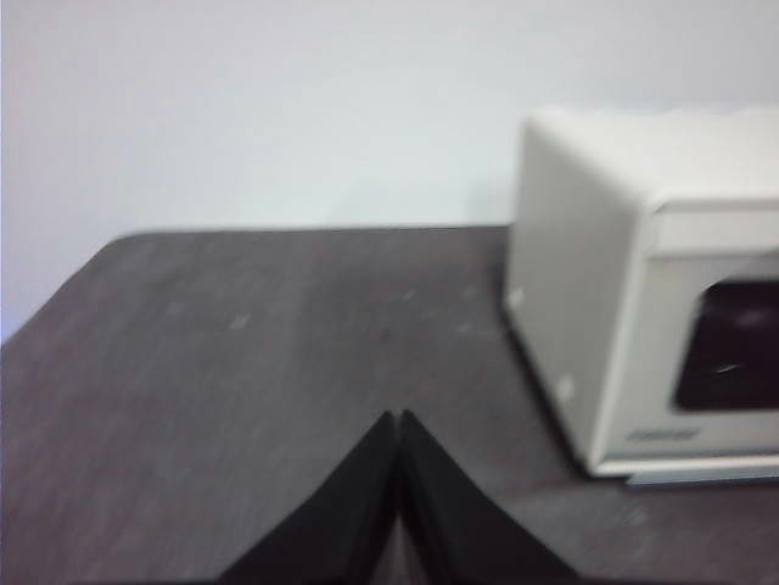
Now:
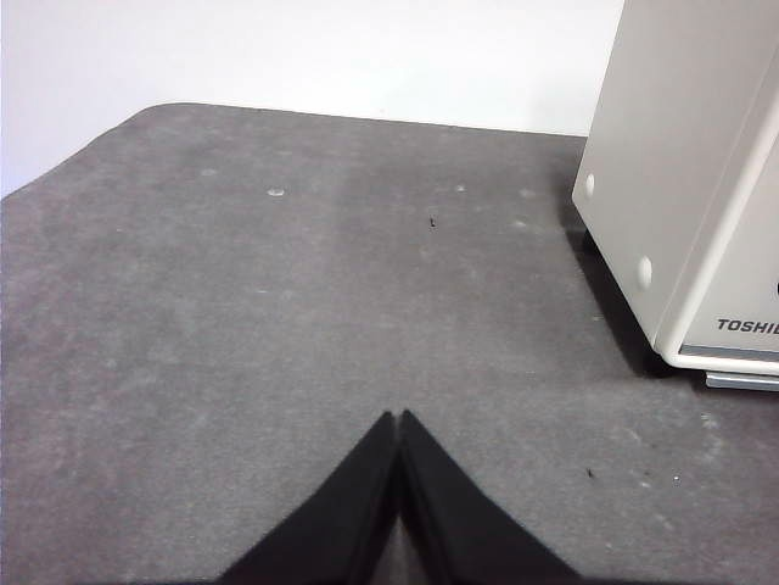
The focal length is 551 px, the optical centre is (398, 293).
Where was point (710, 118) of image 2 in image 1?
[592, 271]
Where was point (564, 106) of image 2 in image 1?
[495, 200]
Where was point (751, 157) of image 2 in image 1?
[624, 311]
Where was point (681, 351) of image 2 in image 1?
[603, 459]
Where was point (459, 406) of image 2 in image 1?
hidden
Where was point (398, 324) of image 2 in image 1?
hidden
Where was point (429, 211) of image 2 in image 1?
[381, 324]
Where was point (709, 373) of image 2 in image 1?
[630, 474]
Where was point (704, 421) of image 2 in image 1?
[632, 519]
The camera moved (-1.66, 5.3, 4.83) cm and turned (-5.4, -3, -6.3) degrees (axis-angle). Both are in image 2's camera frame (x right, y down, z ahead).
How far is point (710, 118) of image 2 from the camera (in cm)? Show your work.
Match in image 1: (592, 271)
Lens distortion: small
Without the rotation = (592, 271) rotated by (5.4, 3, 6.3) degrees = (631, 241)
Parallax in y = 241 − 118 = 123 px
Pixels from centre = 241 − 293 = -52 px
Depth = (focal length × move down − pixels from centre × move ahead) / parallax = (551 × 5.3 − (-52) × 4.83) / 123 = (2920.3 − (-251.16)) / 123 = 3171.46 / 123 = 25.8 cm
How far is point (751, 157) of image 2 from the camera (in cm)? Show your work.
Match in image 1: (624, 311)
Lens distortion: small
Without the rotation = (624, 311) rotated by (5.4, 3, 6.3) degrees = (658, 286)
Parallax in y = 286 − 157 = 129 px
Pixels from centre = 286 − 293 = -7 px
Depth = (focal length × move down − pixels from centre × move ahead) / parallax = (551 × 5.3 − (-7) × 4.83) / 129 = (2920.3 − (-33.81)) / 129 = 2954.11 / 129 = 22.9 cm
